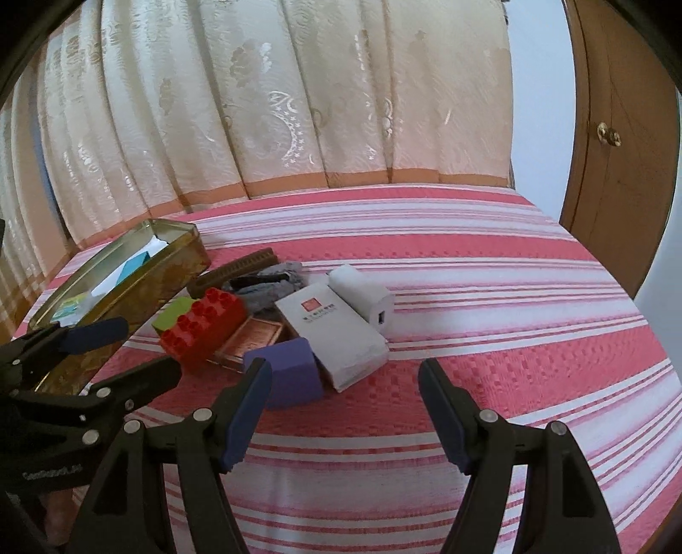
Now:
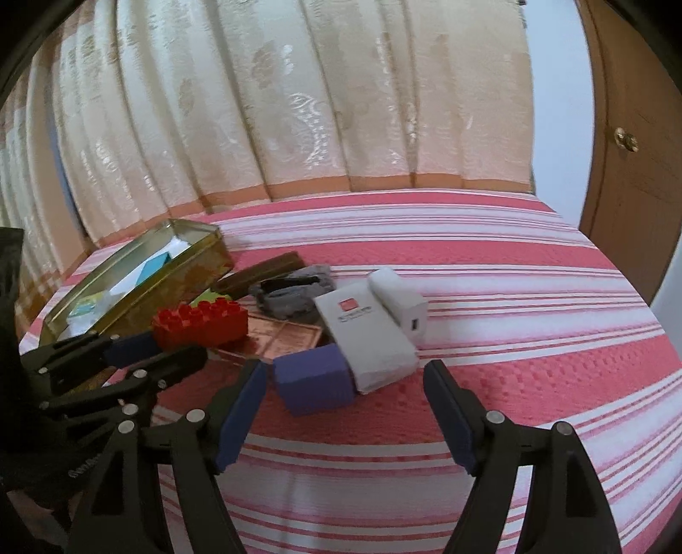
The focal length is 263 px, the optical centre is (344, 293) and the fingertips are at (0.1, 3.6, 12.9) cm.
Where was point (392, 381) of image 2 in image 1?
[366, 375]
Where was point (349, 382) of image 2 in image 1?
[317, 376]
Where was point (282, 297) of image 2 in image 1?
[250, 294]
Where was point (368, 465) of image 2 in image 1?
[341, 458]
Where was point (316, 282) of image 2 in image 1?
[285, 279]
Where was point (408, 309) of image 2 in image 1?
[376, 303]
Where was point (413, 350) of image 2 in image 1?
[384, 343]
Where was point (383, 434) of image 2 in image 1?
[354, 427]
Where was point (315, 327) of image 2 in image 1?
[277, 324]
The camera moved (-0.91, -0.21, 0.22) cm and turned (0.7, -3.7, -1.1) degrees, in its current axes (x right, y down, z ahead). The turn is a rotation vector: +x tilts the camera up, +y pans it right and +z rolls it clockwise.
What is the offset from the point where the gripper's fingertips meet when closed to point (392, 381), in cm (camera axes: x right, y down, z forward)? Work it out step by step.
Same point in image 1: (366, 375)
Lens distortion: too large to triangulate
Estimated depth ≈ 15.4 cm
Right of the camera ≈ 3.0 cm
Down from the camera ≈ 5.4 cm
From the fingertips = (right, down, depth) - fingertips = (3.0, 5.4, 15.4) - (0.1, 3.6, 12.9) = (2.9, 1.8, 2.5) cm
Between the fingers? no
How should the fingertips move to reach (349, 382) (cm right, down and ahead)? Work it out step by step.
Same point in image 1: (317, 376)
Lens distortion: too large to triangulate
Estimated depth ≈ 13.6 cm
Right of the camera ≈ 0.3 cm
Down from the camera ≈ 4.8 cm
From the fingertips = (right, down, depth) - fingertips = (0.3, 4.8, 13.6) - (0.1, 3.6, 12.9) = (0.2, 1.2, 0.7) cm
Between the fingers? maybe
